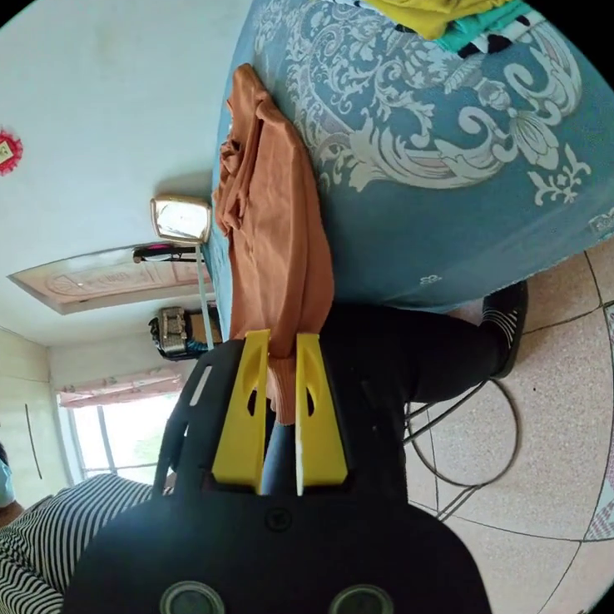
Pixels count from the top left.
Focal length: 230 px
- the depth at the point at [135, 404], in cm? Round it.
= 224
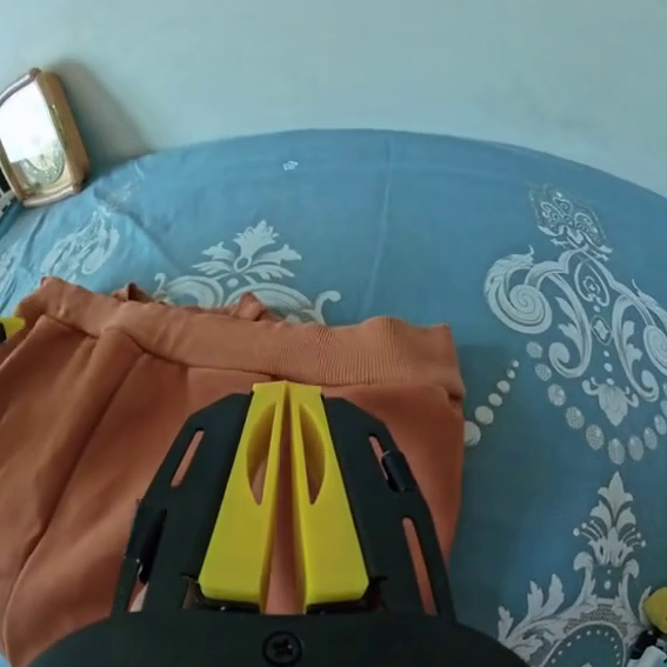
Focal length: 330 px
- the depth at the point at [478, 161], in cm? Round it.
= 35
